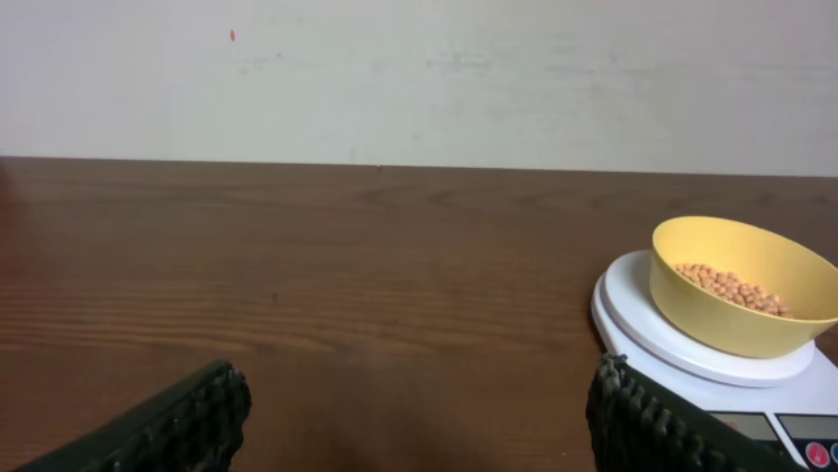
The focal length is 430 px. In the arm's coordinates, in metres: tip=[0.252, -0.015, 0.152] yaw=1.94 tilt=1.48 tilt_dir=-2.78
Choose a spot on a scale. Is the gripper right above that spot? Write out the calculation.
Scale: at (773, 395)
Where the gripper would land: below the picture
Offset right in the picture ~ 0.236 m
Offset up in the picture ~ 0.116 m
Picture right, in the arm's axes = (cos(yaw), sin(yaw)) = (cos(1.94), sin(1.94)) = (-0.361, 0.933)
Picture up, in the arm's axes = (-sin(yaw), cos(yaw)) = (-0.933, -0.361)
Move = offset right * picture right + offset up * picture up = 0.236 * (-0.361, 0.933) + 0.116 * (-0.933, -0.361) = (-0.193, 0.178) m
Target = tip + move = (0.252, -0.015) + (-0.193, 0.178) = (0.059, 0.163) m
Distance to move = sqrt((-0.193)**2 + 0.178**2) = 0.263 m
Lined up (within 0.02 m)? 0.263 >= 0.02, so no
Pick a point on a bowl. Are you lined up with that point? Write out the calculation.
Bowl: at (728, 244)
Where the gripper would land: below the picture
Offset right in the picture ~ 0.253 m
Offset up in the picture ~ 0.224 m
Picture right, in the arm's axes = (cos(yaw), sin(yaw)) = (cos(1.94), sin(1.94)) = (-0.361, 0.933)
Picture up, in the arm's axes = (-sin(yaw), cos(yaw)) = (-0.933, -0.361)
Move = offset right * picture right + offset up * picture up = 0.253 * (-0.361, 0.933) + 0.224 * (-0.933, -0.361) = (-0.300, 0.155) m
Target = tip + move = (0.252, -0.015) + (-0.300, 0.155) = (-0.048, 0.140) m
Distance to move = sqrt((-0.300)**2 + 0.155**2) = 0.338 m
Lined up (within 0.02 m)? 0.338 >= 0.02, so no
